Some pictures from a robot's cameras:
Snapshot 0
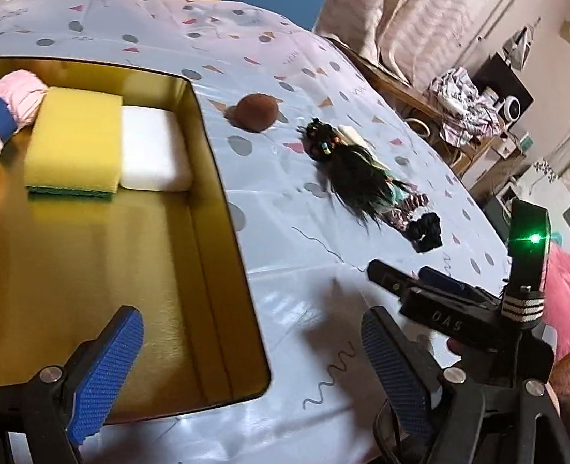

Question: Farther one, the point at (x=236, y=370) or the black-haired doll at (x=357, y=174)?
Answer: black-haired doll at (x=357, y=174)

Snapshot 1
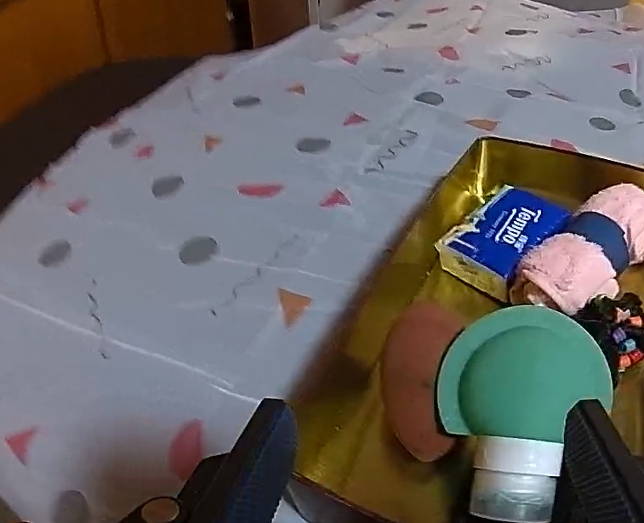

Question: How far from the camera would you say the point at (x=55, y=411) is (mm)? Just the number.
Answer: 283

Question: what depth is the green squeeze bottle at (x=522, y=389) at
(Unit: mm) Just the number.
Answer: 193

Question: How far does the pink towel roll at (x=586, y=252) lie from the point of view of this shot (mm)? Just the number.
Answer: 260

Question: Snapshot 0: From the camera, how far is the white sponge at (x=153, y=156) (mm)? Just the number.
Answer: 225

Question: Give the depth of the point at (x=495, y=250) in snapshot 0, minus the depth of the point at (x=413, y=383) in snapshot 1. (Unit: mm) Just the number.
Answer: 409

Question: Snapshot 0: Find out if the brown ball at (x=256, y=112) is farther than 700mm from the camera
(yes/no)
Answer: No.

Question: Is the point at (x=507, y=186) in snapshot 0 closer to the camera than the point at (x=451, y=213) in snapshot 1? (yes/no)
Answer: No.

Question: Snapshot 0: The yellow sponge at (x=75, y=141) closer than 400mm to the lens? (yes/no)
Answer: Yes.

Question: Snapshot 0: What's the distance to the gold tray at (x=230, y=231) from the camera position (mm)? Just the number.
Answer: 176

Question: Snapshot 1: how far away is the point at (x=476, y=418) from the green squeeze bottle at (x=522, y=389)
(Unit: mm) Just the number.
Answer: 22

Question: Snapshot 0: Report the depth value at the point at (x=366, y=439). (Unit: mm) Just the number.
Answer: 194

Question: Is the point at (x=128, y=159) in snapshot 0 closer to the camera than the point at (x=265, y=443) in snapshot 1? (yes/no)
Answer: No.

